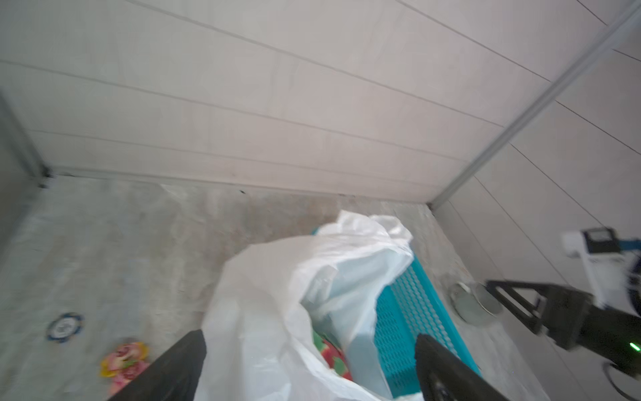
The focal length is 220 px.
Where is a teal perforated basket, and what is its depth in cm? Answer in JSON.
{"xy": [402, 330], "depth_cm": 52.4}
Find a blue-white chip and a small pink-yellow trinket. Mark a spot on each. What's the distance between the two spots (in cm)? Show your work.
Blue-white chip: at (64, 326), depth ≈ 33.6 cm
Small pink-yellow trinket: at (124, 361), depth ≈ 32.7 cm
Offset across the image ≈ 10.8 cm
Depth offset = 33.6 − 32.7 = 0.9 cm
Total distance = √(offset across the image² + depth offset²) = √(10.8² + 0.9²) = 10.8 cm
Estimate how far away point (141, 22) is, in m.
0.356
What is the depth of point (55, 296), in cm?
35.2
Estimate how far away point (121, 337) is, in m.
0.351
